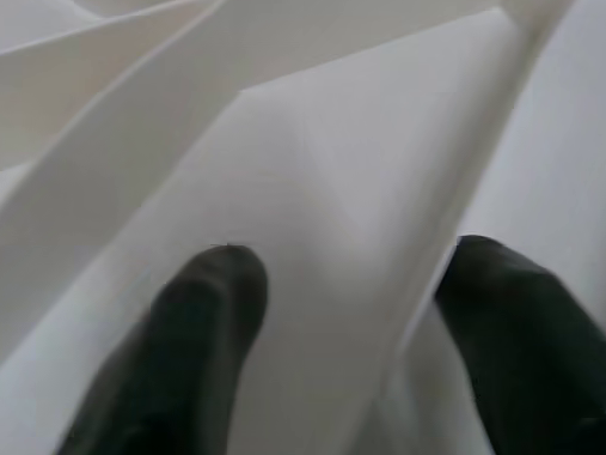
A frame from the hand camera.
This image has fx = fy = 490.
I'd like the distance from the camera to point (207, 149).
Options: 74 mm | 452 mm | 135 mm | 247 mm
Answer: 135 mm
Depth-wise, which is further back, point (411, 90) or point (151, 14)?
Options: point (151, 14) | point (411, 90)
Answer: point (411, 90)
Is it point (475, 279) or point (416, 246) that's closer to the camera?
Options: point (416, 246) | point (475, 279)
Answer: point (475, 279)
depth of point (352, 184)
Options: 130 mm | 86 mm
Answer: 130 mm
